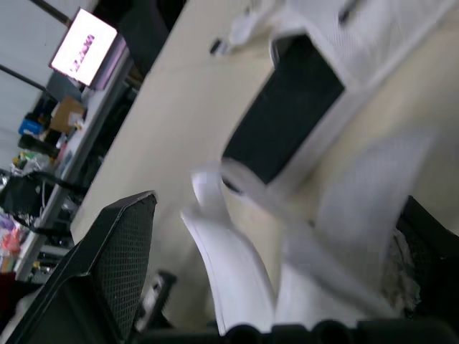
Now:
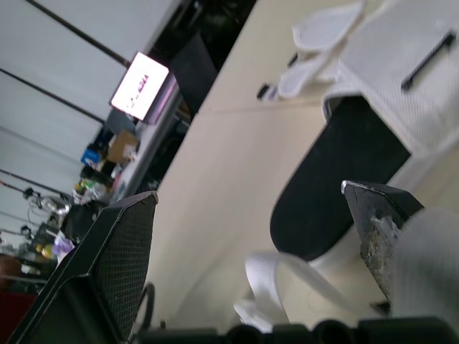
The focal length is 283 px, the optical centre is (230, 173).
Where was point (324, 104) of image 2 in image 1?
[272, 47]
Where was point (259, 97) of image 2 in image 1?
[211, 52]
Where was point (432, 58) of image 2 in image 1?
out of view
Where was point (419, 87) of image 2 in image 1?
[354, 20]
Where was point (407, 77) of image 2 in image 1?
[343, 9]
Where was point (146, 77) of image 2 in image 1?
[92, 37]
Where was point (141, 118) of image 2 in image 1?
[88, 83]
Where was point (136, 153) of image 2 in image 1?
[83, 120]
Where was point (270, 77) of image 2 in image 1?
[223, 32]
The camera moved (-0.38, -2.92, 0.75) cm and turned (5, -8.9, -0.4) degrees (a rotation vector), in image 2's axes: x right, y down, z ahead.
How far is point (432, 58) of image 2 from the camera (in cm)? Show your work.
Same point in image 1: out of view, so can't triangulate
Estimated depth ~ 14.6 cm
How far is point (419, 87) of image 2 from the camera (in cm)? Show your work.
Same point in image 1: (354, 20)
Lens distortion: small
Corrected for the turn = (354, 20) rotated by (-5, 8.9, 0.4) degrees = (405, 40)
Disparity in y = 40 - 87 = -47 px
Pixels from centre = 40 - 173 = -133 px
Depth = (focal length * move down - pixels from centre * move ahead) / disparity = (283 * (-2.92) - (-133) * 0.75) / (-47) = (-826.36 - (-99.75)) / (-47) = -726.61 / (-47) = 15.5 cm
